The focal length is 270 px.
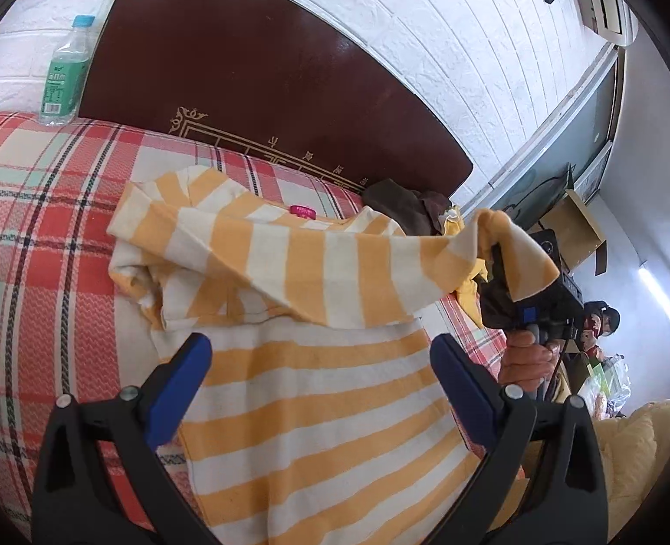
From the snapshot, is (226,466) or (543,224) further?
(543,224)

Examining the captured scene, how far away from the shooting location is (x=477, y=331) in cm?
54.7

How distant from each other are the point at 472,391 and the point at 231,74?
400 millimetres

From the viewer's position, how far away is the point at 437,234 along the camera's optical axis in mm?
481

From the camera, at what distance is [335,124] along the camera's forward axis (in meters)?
0.397

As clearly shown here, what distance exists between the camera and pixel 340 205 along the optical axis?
0.444 metres

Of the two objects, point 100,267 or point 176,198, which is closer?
point 100,267

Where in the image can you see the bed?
(48, 214)

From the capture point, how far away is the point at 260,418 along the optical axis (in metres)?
0.160

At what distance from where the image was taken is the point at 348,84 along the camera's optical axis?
34.2 cm

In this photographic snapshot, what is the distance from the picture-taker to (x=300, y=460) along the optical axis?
0.503ft

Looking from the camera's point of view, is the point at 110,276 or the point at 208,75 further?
the point at 208,75

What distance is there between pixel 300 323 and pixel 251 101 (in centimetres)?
31.0

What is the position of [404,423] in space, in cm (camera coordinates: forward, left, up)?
(24.2, -7.5, -15.9)

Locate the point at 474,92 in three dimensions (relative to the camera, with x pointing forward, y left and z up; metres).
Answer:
(0.449, -0.329, 0.407)

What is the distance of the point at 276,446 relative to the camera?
0.149 metres

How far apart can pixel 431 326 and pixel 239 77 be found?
46.9 centimetres

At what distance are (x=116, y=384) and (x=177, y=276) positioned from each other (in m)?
0.086

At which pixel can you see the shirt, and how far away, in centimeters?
(321, 406), 19.6 centimeters
